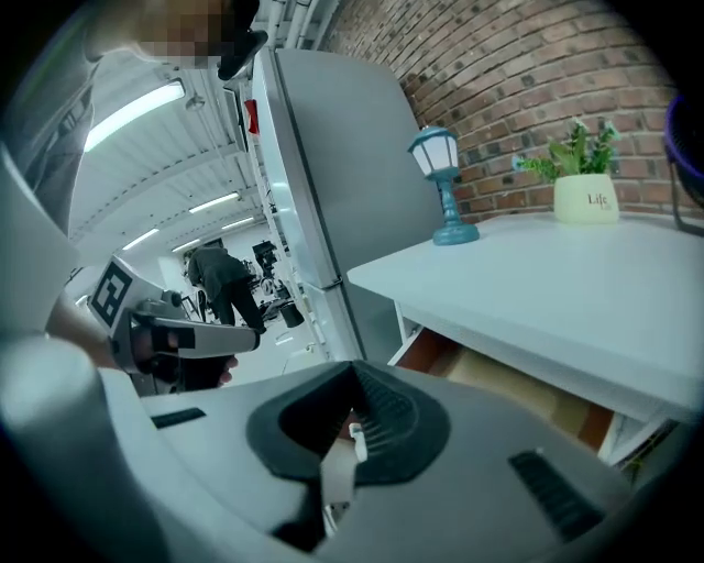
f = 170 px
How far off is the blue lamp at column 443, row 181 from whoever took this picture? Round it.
about 21 cm
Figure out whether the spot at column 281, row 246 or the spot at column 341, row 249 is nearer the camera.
the spot at column 341, row 249
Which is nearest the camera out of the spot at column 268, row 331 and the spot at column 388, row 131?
the spot at column 388, row 131
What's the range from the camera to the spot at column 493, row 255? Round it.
about 14 cm
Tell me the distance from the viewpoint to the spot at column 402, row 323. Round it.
about 26 cm
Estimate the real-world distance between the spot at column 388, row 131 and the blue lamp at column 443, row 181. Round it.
about 40 cm
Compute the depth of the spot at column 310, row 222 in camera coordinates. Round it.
about 36 cm
